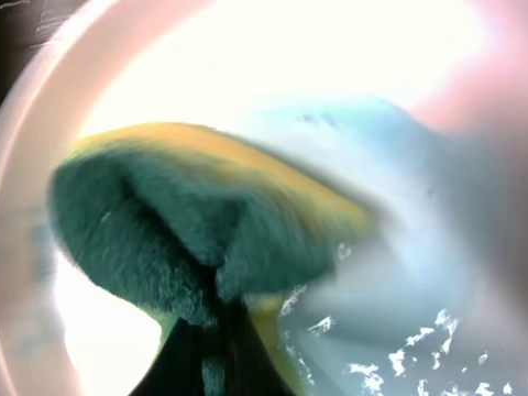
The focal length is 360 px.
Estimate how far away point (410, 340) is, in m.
0.10
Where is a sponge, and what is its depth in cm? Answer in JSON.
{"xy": [196, 227], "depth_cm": 9.5}
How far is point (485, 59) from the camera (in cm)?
8.1
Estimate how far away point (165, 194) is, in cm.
9.5
